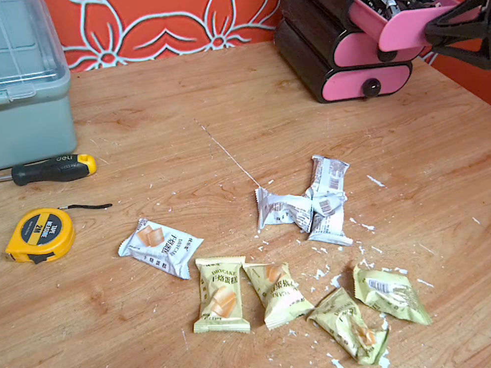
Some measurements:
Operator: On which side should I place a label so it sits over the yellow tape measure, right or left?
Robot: Left
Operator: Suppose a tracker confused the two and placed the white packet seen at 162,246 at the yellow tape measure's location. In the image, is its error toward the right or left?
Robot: Left
